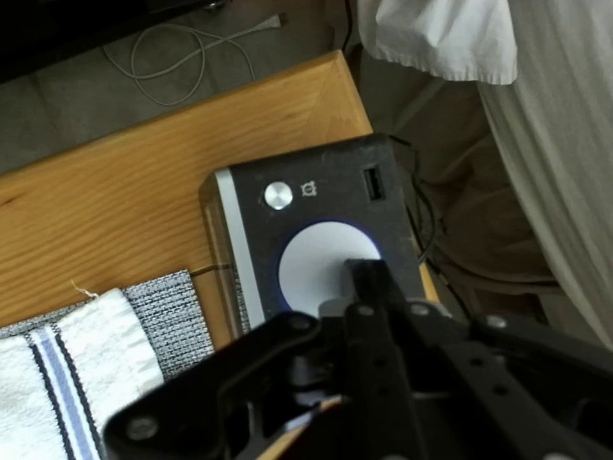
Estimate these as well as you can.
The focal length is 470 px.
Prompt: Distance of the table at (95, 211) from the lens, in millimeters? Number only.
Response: 235

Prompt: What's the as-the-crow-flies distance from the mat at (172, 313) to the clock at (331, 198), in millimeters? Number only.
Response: 111

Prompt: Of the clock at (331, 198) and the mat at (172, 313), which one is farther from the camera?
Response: mat

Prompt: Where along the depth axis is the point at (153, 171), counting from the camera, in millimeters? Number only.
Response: 238

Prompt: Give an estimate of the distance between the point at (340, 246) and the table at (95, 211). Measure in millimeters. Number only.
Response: 134

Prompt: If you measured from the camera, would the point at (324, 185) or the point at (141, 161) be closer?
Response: point at (324, 185)

